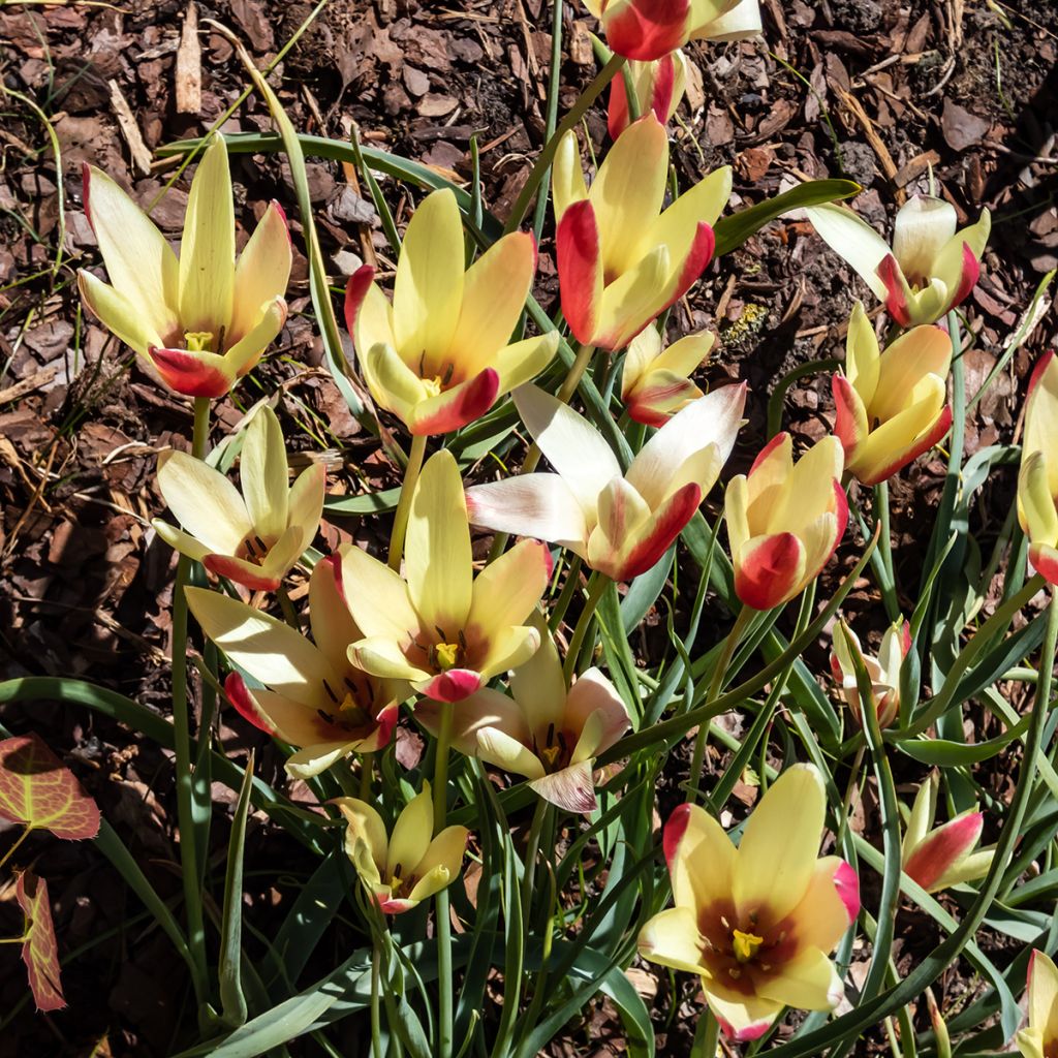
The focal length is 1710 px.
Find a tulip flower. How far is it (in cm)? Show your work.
Location: (602, 489)
Edge pixels: (471, 519), (734, 444)
Size in the image = √((734 − 471)² + (519 − 444)²) = 273 px
Real size ≈ 6.9 cm
Depth = focal length × real size / size in the image = 1710 × 6.9 / 273 = 43.2 cm
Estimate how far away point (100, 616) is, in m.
0.602
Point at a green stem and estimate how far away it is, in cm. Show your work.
Location: (715, 695)
Edge pixels: (688, 799), (743, 607)
Size in the image = √((743 − 688)² + (799 − 607)²) = 200 px
Real size ≈ 5.3 cm
Depth = focal length × real size / size in the image = 1710 × 5.3 / 200 = 45.3 cm
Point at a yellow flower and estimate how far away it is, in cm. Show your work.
Location: (755, 908)
Edge pixels: (739, 1039), (787, 768)
Size in the image = √((787 − 739)² + (1039 − 768)²) = 275 px
Real size ≈ 6.8 cm
Depth = focal length × real size / size in the image = 1710 × 6.8 / 275 = 42.3 cm
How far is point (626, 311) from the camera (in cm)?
43.7
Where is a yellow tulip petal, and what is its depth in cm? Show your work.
Location: (208, 248)
Edge pixels: (214, 137), (214, 349)
Size in the image = 349 − 137 = 212 px
Real size ≈ 5.6 cm
Depth = focal length × real size / size in the image = 1710 × 5.6 / 212 = 45.2 cm
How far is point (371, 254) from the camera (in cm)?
68.1
